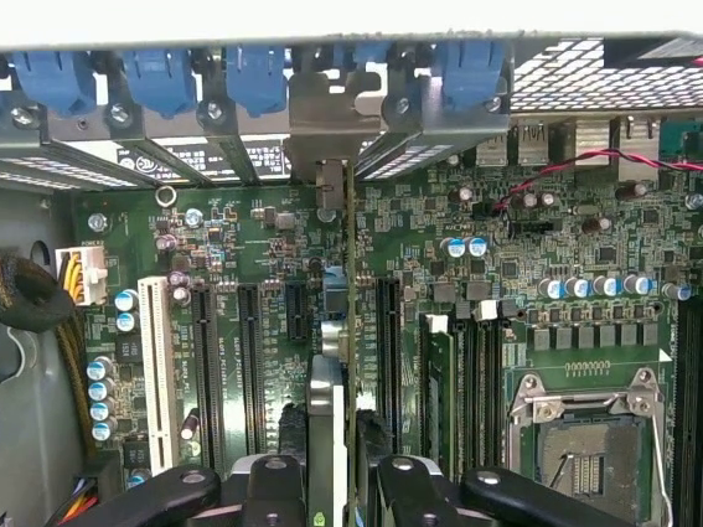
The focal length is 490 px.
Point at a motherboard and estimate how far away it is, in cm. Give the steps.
Location: (502, 325)
Edges: (95, 376), (679, 336)
Span in the image = √((679 − 95)² + (376 − 336)²) = 585 px
Physical span ≈ 26.9 cm
Distance = focal length × physical span / span in the image = 490 × 26.9 / 585 = 22.5 cm
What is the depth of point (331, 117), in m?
0.104
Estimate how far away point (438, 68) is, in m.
0.099
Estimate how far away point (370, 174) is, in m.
0.187
